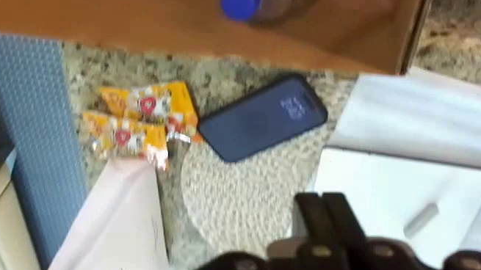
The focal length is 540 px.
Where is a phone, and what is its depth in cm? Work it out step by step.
Position in the image: (261, 119)
Opposite edges: (247, 92), (276, 145)
Apparent span = sqrt((276 - 247)**2 + (145 - 92)**2) = 60 px
Actual span ~ 7.5 cm
Depth = focal length * actual span / apparent span = 540 * 7.5 / 60 = 67.5 cm
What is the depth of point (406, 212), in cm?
67.6
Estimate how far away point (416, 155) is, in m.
0.623
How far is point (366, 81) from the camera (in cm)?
57.1
